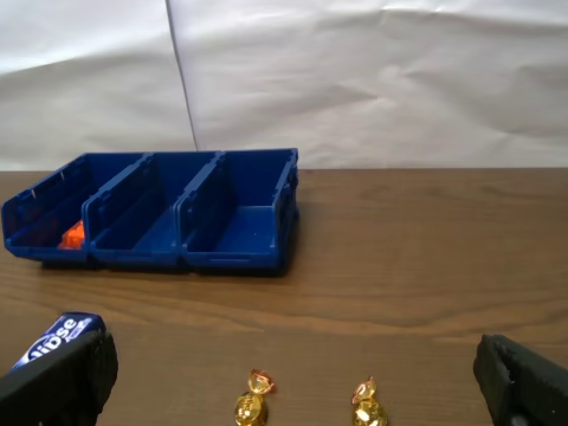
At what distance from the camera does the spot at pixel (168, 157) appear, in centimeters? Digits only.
50.1

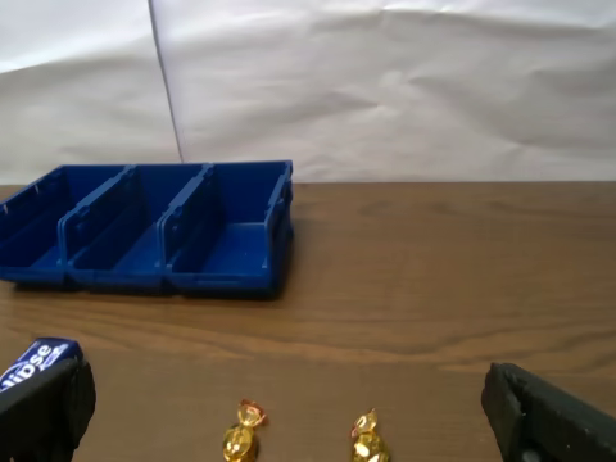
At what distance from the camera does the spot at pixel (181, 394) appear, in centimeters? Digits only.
30.0

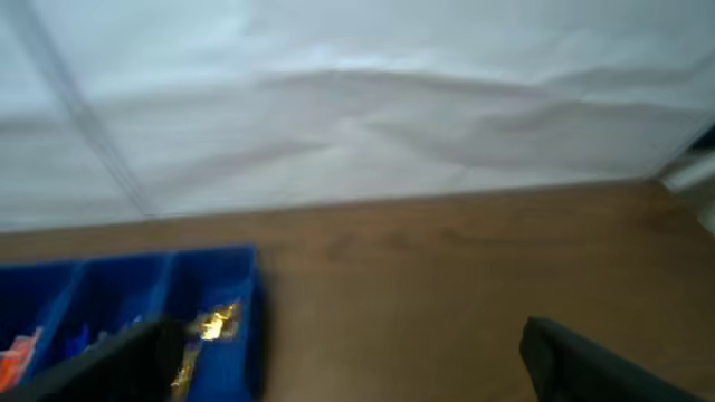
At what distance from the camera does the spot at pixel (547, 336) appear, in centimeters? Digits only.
8.9

